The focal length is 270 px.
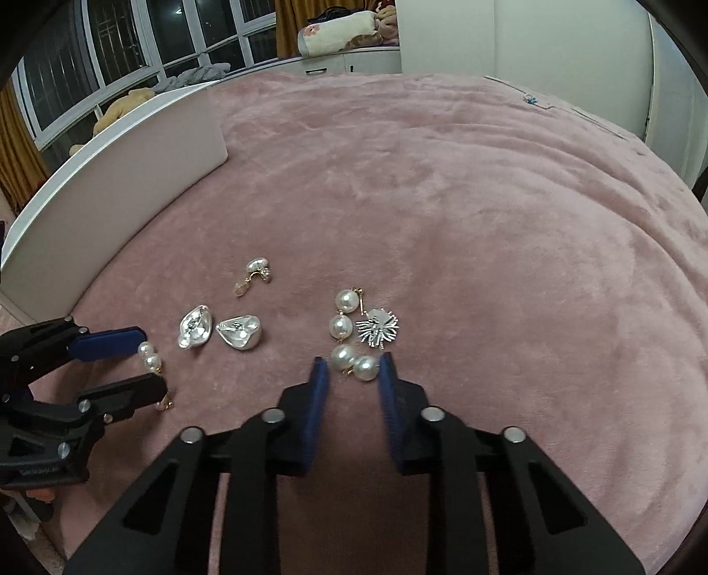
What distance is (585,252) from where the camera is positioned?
0.423 ft

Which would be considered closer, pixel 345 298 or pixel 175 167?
pixel 345 298

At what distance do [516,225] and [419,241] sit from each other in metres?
0.07

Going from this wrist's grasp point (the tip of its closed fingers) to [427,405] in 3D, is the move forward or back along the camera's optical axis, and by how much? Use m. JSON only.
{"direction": "back", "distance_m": 0.042}

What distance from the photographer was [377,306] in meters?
0.13

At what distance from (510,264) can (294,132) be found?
0.918 feet

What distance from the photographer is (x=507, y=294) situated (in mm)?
124

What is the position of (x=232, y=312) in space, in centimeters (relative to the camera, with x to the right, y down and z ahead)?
(-6.9, 1.1, 14.3)

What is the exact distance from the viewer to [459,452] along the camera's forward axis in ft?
0.20

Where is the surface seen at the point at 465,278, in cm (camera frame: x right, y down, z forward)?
(5.8, -0.8, 13.4)

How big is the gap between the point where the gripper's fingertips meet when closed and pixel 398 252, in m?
0.07

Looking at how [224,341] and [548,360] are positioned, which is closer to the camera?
[548,360]

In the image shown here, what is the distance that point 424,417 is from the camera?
0.250 feet

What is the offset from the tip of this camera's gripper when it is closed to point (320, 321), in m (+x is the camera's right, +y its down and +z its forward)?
(-0.018, -0.023, 0.005)

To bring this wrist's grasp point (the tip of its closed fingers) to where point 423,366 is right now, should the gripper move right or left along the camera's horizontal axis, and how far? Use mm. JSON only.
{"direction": "right", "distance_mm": 29}

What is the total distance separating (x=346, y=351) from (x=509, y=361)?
0.243 feet

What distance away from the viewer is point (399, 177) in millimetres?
196

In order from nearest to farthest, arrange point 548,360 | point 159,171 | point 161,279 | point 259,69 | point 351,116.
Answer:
1. point 548,360
2. point 161,279
3. point 159,171
4. point 351,116
5. point 259,69

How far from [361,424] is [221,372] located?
0.07 meters

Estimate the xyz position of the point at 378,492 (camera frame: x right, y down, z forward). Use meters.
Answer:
(0.009, 0.078, 0.086)

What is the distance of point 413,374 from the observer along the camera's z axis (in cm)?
11.1

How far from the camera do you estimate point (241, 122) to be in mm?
320

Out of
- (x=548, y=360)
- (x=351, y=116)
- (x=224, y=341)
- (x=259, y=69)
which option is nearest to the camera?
(x=548, y=360)

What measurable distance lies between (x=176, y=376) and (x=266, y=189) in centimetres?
15.9

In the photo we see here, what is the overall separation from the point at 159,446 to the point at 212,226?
161 mm

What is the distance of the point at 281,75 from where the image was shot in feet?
1.67

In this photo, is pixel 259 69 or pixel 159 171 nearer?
pixel 159 171
